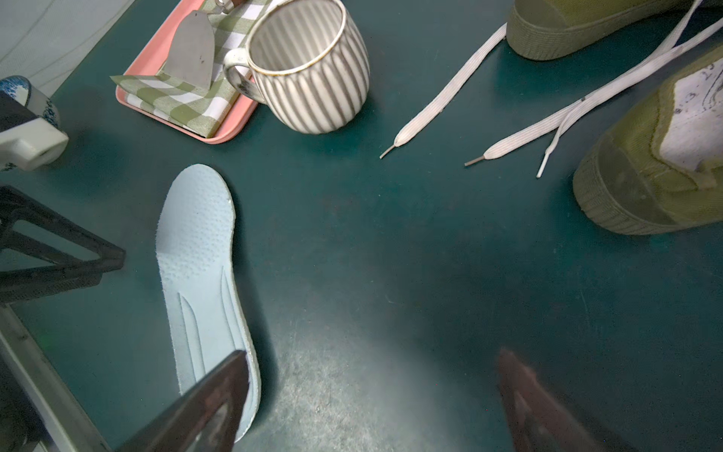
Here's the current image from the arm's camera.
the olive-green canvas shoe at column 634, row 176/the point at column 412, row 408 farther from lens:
the point at column 412, row 408
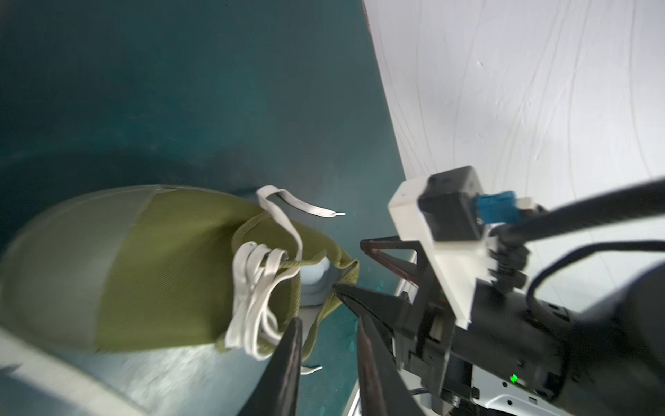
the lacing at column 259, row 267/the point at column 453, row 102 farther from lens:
the point at column 453, row 102
